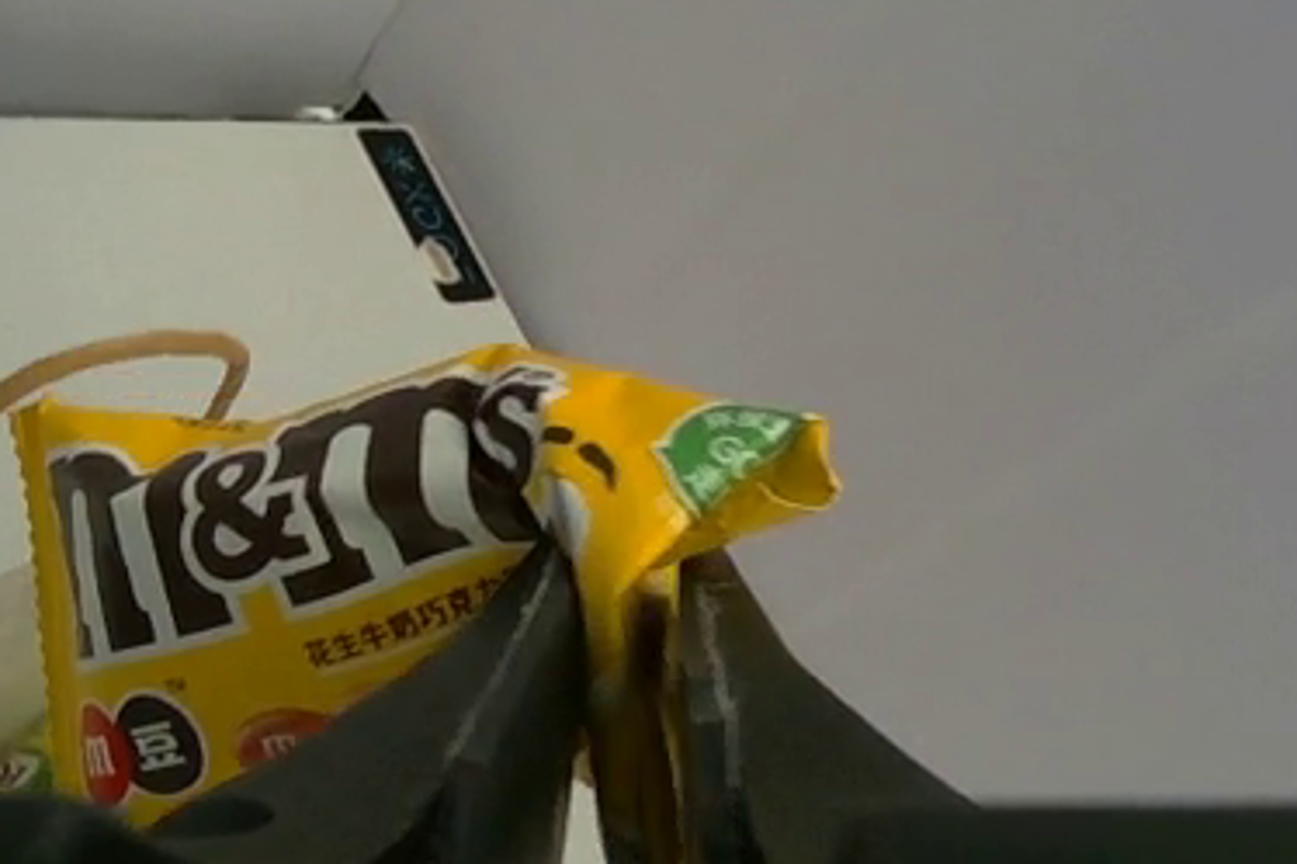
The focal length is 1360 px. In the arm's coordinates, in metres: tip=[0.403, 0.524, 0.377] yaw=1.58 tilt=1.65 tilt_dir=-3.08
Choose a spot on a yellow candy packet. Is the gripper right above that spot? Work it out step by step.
Yellow candy packet: pixel (241, 574)
Spot straight below the gripper: (626, 570)
Error right in the image ≈ -0.034 m
Error up in the image ≈ -0.001 m
Image right, in the arm's axes = (cos(yaw), sin(yaw)) = (cos(1.58), sin(1.58)) = (-0.009, 1.000)
Image up, in the arm's axes = (-sin(yaw), cos(yaw)) = (-1.000, -0.009)
Move = error right * image right + error up * image up = -0.034 * (-0.009, 1.000) + (-0.001) * (-1.000, -0.009) = (0.001, -0.034) m
New position = tip + move = (0.403, 0.524) + (0.001, -0.034) = (0.404, 0.490) m
Length of the move = sqrt(0.001^2 + (-0.034)^2) = 0.034 m
Lined up (within 0.02 m)? 0.034 >= 0.02, so no
